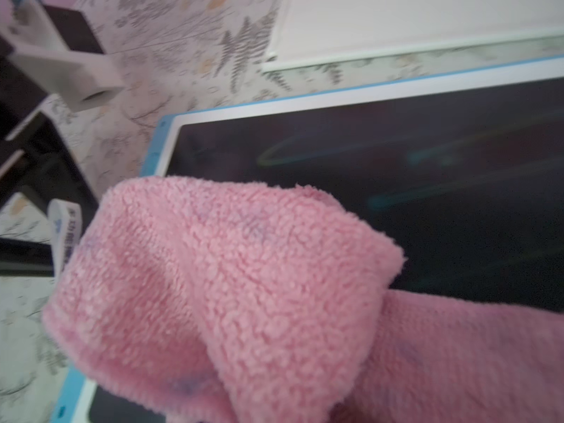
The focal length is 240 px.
Prompt: Pick the farther one: pixel 514,342 or pixel 377,105.
Response: pixel 377,105

Prompt: Which one is closer up, pixel 132,182 or pixel 233,363?
Response: pixel 233,363

Prompt: I want to know how far pixel 278,50 is from the camera.
Response: 187 millimeters

